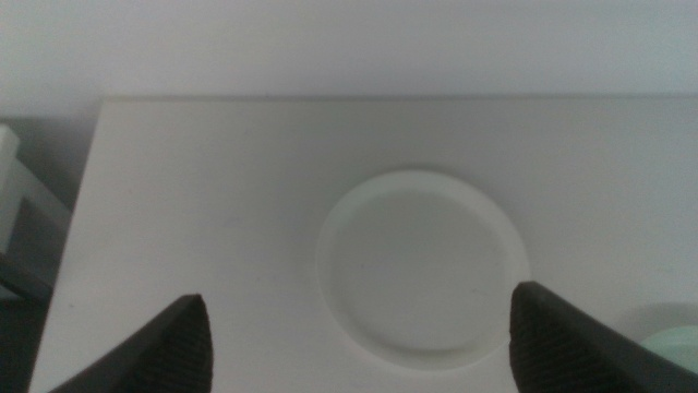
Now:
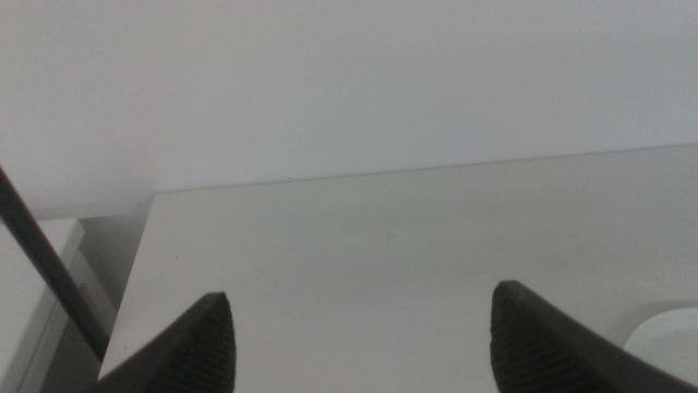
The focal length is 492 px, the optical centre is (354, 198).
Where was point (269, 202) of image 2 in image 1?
[241, 122]
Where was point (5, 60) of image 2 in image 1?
out of view
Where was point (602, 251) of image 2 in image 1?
[618, 224]
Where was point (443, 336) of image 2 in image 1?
[429, 322]
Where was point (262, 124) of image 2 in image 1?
[230, 28]
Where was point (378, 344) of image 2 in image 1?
[358, 326]
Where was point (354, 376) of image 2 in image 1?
[329, 362]
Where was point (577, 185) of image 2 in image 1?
[605, 129]
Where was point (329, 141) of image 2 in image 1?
[316, 53]
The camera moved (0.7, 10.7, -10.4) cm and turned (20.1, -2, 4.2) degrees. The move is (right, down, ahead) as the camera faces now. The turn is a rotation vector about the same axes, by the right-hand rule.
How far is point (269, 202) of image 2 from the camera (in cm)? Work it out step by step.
Same point in image 1: (241, 122)
Lens distortion: small
Corrected for the turn = (241, 122) rotated by (-20.1, 2, -4.2) degrees = (259, 304)
Shift in y = 304 − 202 = 102 px
Pixels from centre = 304 − 198 = 106 px
Depth = (focal length × move down − pixels from centre × move ahead) ÷ shift = (492 × 10.7 − 106 × (-10.4)) ÷ 102 = (5264.4 − (-1102.4)) ÷ 102 = 6366.8 ÷ 102 = 62.4 cm
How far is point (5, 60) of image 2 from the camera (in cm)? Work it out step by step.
Same point in image 1: out of view, so can't triangulate
Estimated depth ≈ 52.9 cm
